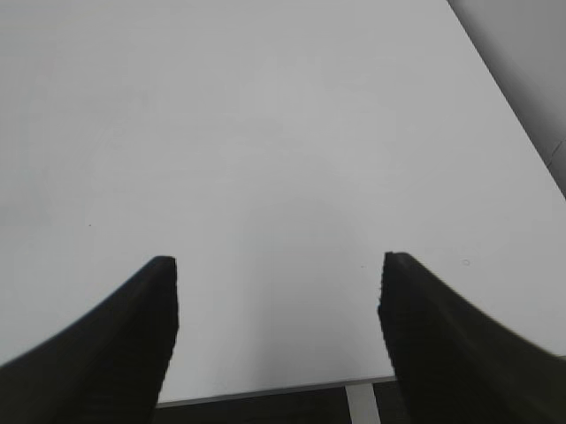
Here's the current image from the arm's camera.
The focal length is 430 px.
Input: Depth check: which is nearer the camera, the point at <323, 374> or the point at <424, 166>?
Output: The point at <323, 374> is closest.
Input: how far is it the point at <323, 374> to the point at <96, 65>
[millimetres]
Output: I'd say 442 millimetres.
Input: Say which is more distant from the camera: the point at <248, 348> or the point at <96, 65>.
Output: Probably the point at <96, 65>.
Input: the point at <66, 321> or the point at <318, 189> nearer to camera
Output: Should be the point at <66, 321>.
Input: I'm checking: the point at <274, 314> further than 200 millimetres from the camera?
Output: Yes.
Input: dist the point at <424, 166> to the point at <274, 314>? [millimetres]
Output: I'd say 218 millimetres.
